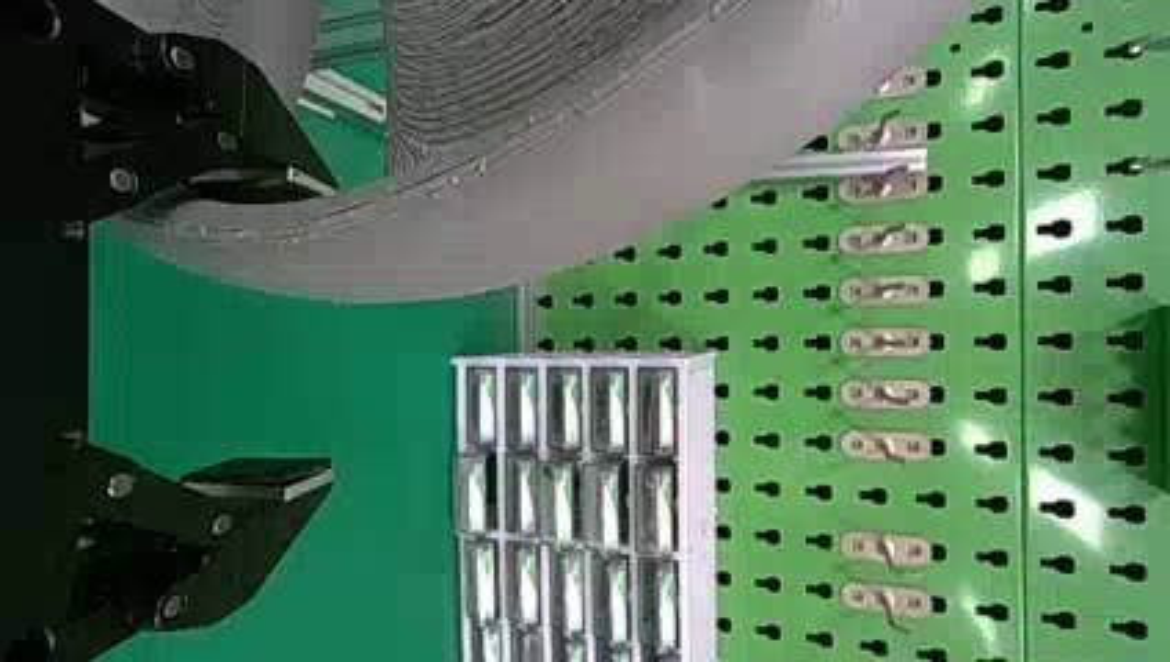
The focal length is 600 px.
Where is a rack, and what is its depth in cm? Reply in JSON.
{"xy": [586, 503], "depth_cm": 50.3}
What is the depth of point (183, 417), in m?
0.32
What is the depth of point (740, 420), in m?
0.62
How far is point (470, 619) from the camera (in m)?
0.56
